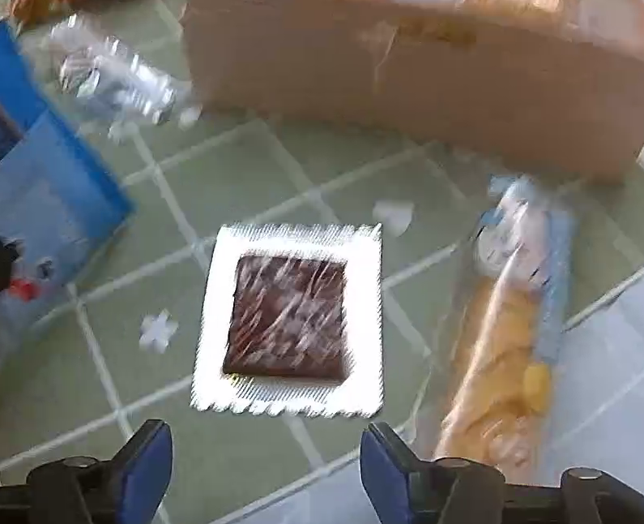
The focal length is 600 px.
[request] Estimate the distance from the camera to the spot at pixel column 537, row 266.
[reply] 185 mm.
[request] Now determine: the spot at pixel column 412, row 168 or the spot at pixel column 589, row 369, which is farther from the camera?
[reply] The spot at pixel column 412, row 168.
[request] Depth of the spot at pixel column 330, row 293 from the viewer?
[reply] 217 mm.
